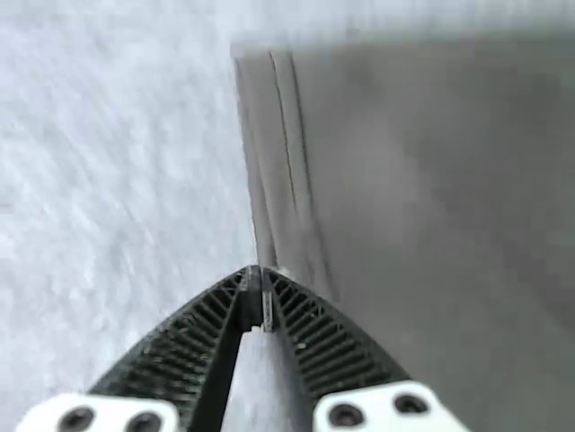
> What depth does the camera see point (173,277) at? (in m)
~0.159 m.
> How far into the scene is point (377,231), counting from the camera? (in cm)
~14.9 cm.
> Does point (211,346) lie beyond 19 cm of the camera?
No.
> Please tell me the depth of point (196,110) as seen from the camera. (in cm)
~15.7 cm.
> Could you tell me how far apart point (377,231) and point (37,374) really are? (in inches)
~5.7 in.
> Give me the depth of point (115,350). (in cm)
~16.1 cm.
